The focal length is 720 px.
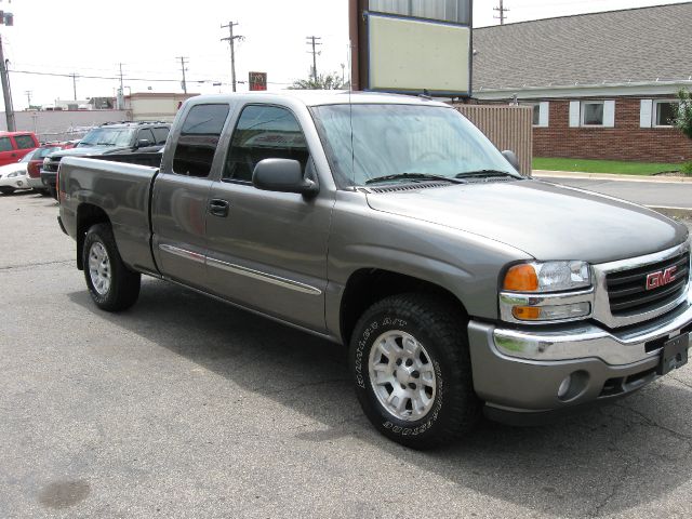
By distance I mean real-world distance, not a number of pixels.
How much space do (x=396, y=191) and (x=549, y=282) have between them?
3.85 ft

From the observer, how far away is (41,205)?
1741 cm

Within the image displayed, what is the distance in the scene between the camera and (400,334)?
3.80 m

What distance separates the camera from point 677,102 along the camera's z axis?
25.2 meters

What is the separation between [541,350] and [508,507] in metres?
0.74

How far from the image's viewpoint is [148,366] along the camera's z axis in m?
5.29

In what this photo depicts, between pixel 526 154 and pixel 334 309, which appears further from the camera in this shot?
pixel 526 154

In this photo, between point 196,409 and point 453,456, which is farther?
point 196,409

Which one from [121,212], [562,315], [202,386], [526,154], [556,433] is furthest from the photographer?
[526,154]

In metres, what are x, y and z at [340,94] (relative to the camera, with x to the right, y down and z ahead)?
(-0.04, -1.11, 4.82)

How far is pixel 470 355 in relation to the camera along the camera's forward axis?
3.47 meters

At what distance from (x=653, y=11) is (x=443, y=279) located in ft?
103

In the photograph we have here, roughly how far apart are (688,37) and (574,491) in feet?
93.4

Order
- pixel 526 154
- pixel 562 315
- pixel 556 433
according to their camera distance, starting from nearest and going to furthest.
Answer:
pixel 562 315, pixel 556 433, pixel 526 154

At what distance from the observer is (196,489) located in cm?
349

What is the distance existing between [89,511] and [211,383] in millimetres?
1656

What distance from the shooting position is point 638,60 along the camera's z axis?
27.7 meters

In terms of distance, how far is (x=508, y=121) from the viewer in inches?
641

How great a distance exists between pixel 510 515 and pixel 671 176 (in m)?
20.4

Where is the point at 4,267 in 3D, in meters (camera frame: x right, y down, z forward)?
(-4.40, 0.10, 9.25)

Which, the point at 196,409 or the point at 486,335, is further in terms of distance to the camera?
the point at 196,409

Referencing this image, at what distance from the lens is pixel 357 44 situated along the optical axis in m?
14.1

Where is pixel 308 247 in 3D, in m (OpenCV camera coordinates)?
(-0.22, -0.07, 4.29)
